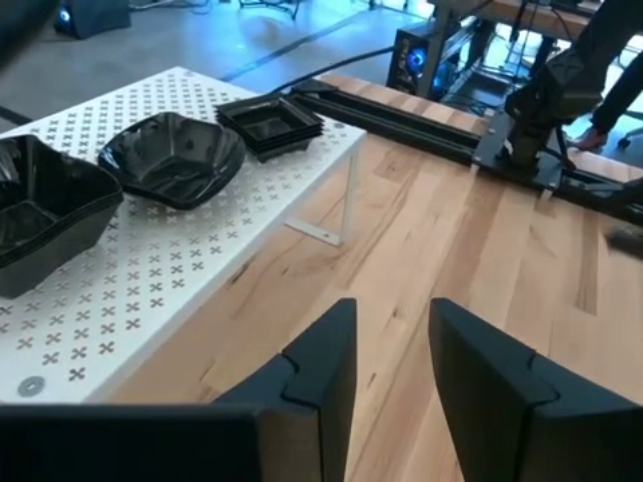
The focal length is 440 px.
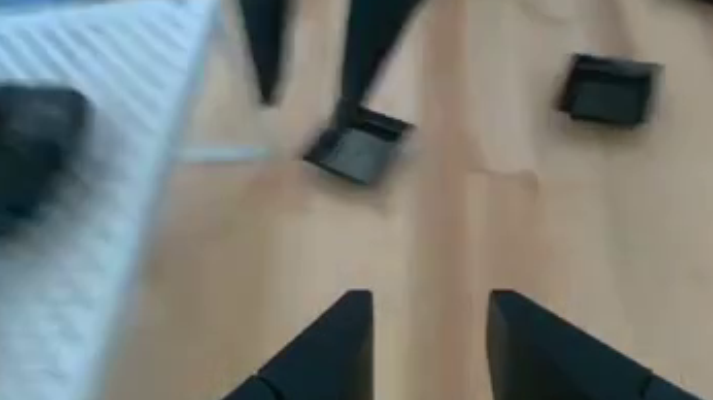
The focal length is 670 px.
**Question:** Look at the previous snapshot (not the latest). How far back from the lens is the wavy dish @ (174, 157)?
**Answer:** Approx. 12.6 inches.

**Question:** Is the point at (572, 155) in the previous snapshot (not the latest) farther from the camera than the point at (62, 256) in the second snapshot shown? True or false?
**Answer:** True.

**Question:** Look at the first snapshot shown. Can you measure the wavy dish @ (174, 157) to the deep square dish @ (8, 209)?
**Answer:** Approx. 4.1 inches.

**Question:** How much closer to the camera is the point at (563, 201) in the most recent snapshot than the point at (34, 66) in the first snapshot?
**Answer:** 83.6 inches.

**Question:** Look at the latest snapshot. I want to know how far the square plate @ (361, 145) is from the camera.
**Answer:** Approx. 19.1 inches.

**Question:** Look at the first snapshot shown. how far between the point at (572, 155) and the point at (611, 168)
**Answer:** Approx. 2.5 inches.

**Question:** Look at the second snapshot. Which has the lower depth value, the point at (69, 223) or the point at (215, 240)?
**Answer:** The point at (69, 223).

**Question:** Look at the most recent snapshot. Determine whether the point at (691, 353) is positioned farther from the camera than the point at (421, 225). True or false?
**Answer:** False.

